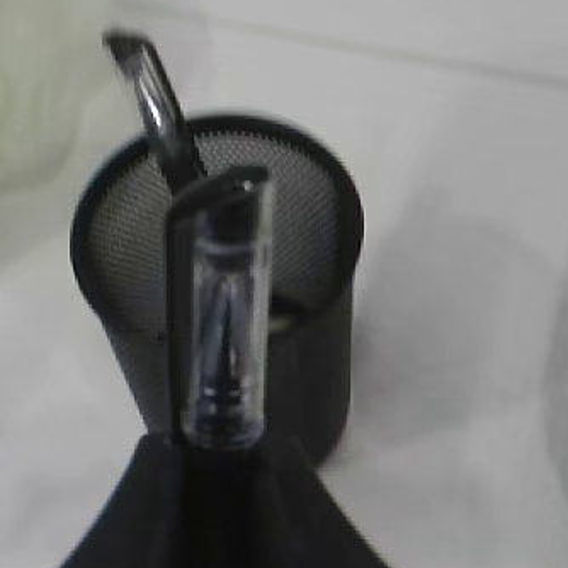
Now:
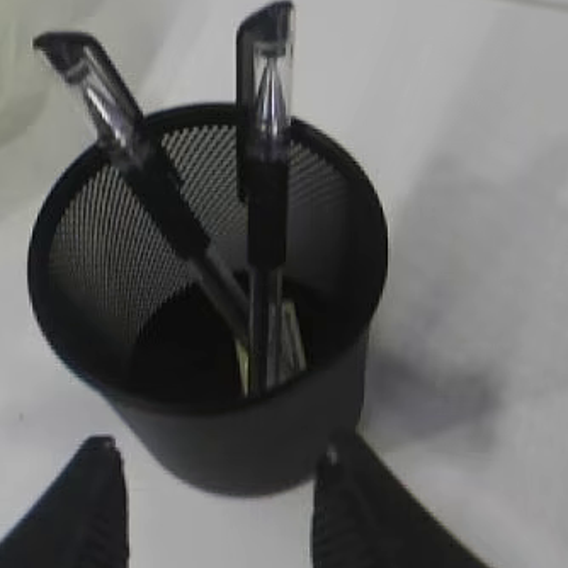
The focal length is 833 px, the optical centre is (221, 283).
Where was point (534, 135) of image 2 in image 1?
[502, 190]
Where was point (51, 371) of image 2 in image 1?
[68, 382]
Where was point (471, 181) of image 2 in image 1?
[445, 227]
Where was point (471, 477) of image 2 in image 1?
[438, 482]
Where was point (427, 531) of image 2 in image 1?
on the gripper
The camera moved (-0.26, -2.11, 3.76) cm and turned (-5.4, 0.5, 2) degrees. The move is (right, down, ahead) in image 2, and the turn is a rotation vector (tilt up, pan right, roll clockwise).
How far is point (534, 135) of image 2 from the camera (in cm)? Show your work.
Same point in image 1: (502, 190)
Lens distortion: small
With the camera's turn undone = (502, 190) rotated by (5.4, -0.5, -2) degrees = (493, 100)
Parallax in x = 493 - 534 = -41 px
Pixels from centre = 493 - 221 = 272 px
Depth = (focal length * move right - pixels from centre * move ahead) / parallax = (833 * (-0.26) - 272 * 3.76) / (-41) = (-216.58 - 1022.72) / (-41) = -1239.3 / (-41) = 30.2 cm
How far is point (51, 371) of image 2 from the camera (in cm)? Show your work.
Same point in image 1: (68, 382)
Lens distortion: small
With the camera's turn undone = (68, 382) rotated by (5.4, -0.5, -2) degrees = (64, 309)
Parallax in y = 309 - 371 = -62 px
Pixels from centre = 309 - 283 = 26 px
Depth = (focal length * move down - pixels from centre * move ahead) / parallax = (833 * (-2.11) - 26 * 3.76) / (-62) = (-1757.63 - 97.76) / (-62) = -1855.39 / (-62) = 29.9 cm
